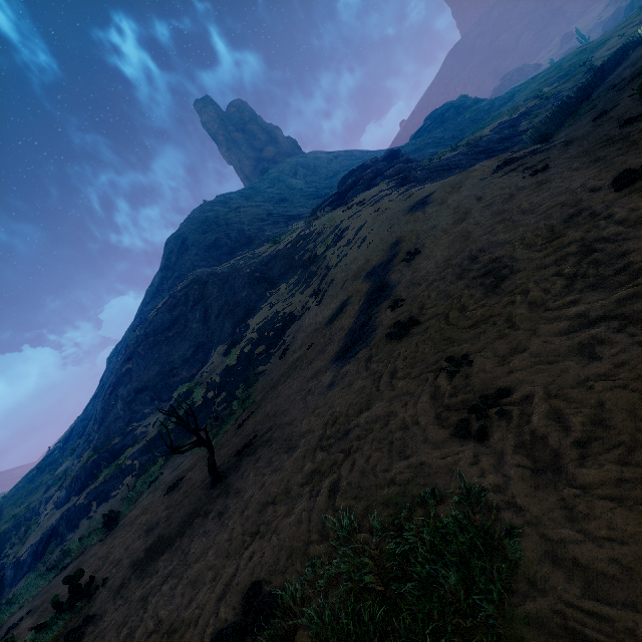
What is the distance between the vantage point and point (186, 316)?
85.5 feet

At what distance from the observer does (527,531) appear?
5.30 ft

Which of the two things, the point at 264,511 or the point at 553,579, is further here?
the point at 264,511

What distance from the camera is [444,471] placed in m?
2.37

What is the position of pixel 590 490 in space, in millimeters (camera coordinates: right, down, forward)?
(1326, 832, 1580)

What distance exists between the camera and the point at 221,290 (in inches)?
1004

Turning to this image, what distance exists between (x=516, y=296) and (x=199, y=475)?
8.53 meters

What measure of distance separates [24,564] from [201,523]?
2154cm

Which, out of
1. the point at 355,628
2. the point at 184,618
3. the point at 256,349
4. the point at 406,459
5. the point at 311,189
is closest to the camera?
the point at 355,628

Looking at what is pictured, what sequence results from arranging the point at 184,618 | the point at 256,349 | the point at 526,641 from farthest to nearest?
the point at 256,349, the point at 184,618, the point at 526,641

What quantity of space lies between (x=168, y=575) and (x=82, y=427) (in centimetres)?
4000

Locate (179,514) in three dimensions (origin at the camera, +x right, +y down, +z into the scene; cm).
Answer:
(-300, 407, 677)

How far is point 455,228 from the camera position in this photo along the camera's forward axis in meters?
8.43

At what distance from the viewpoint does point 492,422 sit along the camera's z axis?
2.42m

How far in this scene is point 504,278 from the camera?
460 cm

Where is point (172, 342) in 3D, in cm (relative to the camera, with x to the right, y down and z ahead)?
(-1190, 172, 2564)

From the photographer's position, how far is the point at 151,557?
568 cm

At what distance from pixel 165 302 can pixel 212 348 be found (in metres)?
8.24

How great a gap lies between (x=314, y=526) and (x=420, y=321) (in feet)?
12.3

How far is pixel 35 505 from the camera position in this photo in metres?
24.5

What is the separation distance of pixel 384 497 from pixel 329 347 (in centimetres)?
660

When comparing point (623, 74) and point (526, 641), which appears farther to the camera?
point (623, 74)

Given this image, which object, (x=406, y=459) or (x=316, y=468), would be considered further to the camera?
(x=316, y=468)
